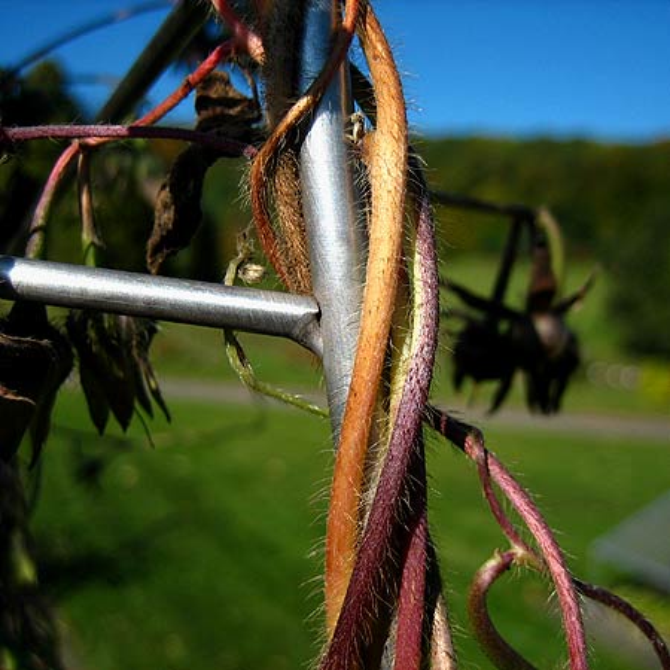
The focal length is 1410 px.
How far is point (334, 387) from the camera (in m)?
0.14
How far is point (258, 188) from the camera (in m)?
0.15
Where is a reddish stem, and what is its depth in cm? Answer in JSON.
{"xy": [140, 122], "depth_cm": 17.8}
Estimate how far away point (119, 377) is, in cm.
19.0
